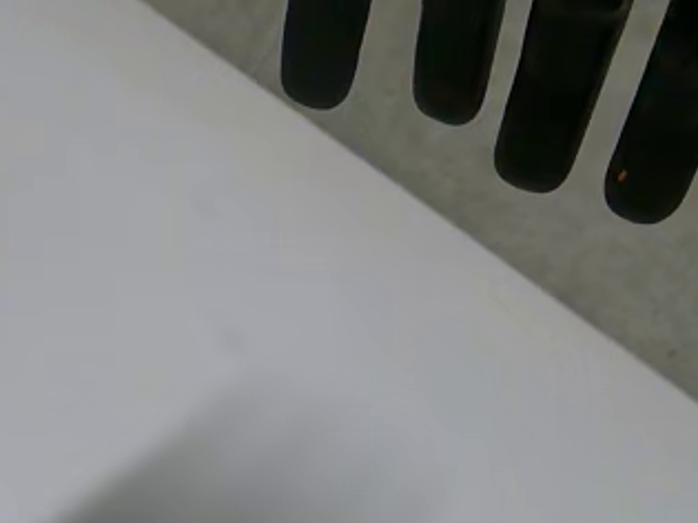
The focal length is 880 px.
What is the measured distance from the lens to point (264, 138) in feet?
2.049

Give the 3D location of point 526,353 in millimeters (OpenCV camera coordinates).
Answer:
(115, 60, 568)

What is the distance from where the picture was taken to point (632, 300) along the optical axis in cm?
65.4

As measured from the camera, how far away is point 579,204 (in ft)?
2.144

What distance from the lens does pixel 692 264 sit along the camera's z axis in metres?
0.634

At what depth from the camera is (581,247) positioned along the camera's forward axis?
25.95 inches

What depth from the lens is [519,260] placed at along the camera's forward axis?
2.223 feet

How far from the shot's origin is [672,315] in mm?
646

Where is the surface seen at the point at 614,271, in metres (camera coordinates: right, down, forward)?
(0.197, 0.008, 0.654)

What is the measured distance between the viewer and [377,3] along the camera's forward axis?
2.213ft

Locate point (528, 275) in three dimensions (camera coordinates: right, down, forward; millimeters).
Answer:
(137, 12, 676)

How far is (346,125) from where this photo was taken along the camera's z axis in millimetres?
706
